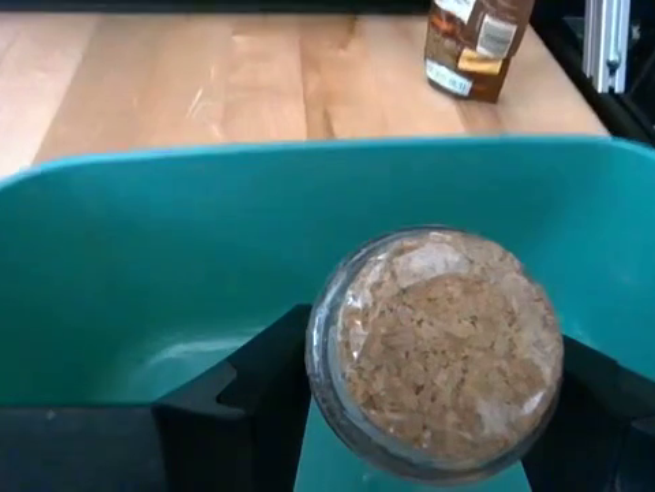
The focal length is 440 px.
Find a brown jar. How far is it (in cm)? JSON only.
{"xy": [472, 48], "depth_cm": 25.9}
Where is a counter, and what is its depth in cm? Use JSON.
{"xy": [157, 74], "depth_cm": 27.6}
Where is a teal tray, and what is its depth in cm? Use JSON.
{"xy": [116, 246], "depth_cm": 14.1}
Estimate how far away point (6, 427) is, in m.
0.035
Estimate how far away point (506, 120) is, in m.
0.272
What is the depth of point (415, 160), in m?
0.138
